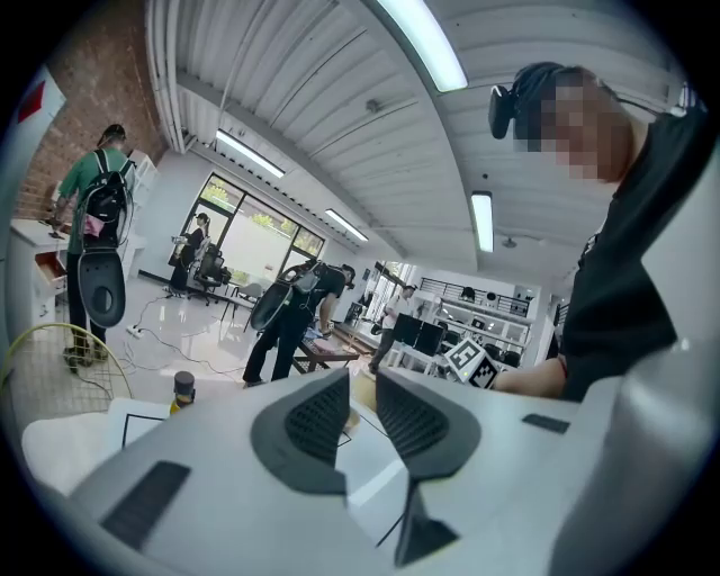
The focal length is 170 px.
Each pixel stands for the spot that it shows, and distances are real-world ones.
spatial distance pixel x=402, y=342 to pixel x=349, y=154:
286.7 centimeters
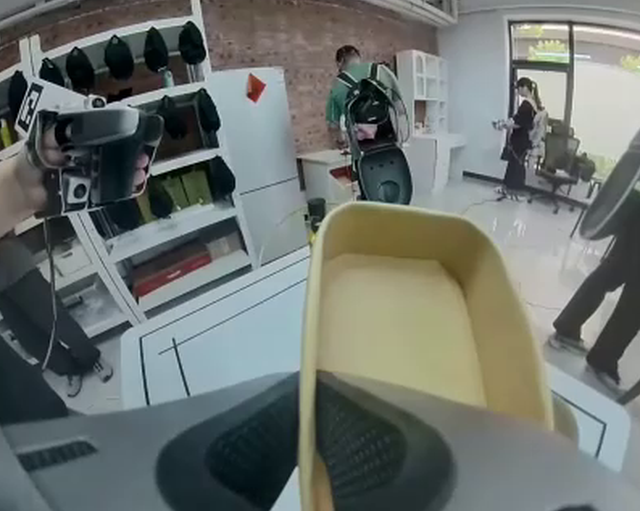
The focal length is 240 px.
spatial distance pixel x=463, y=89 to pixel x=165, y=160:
417.1 centimeters
